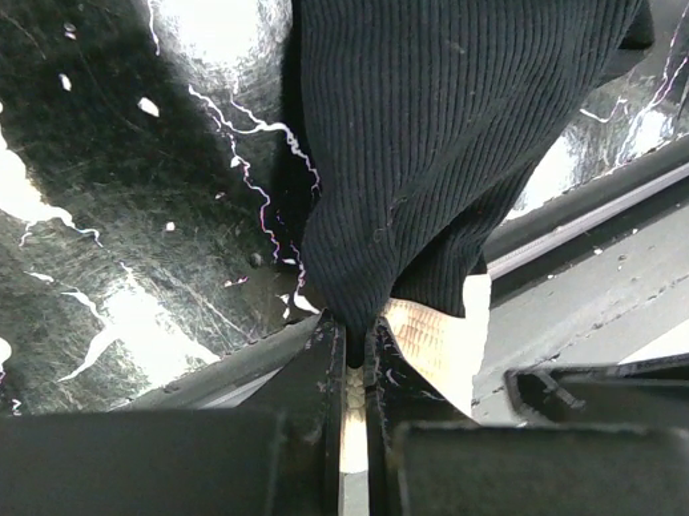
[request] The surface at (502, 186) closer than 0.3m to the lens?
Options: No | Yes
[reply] Yes
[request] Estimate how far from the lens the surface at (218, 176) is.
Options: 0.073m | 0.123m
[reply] 0.123m
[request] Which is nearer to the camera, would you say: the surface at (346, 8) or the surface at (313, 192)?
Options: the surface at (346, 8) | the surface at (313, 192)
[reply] the surface at (346, 8)
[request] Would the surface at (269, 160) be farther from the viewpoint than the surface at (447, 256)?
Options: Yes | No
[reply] No
